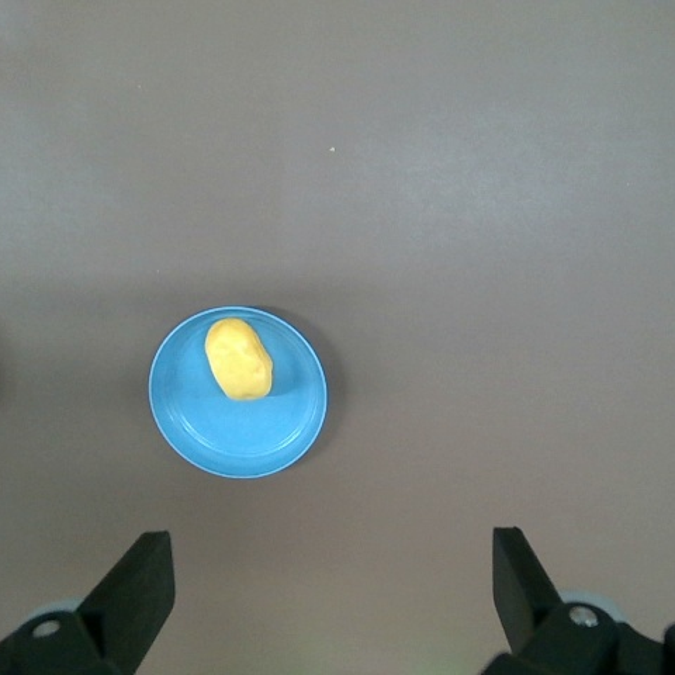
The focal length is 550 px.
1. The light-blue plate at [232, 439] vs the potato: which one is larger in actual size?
light-blue plate
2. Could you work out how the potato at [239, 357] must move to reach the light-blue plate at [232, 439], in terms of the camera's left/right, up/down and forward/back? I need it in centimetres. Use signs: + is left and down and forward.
(2.5, 9.7, 7.0)
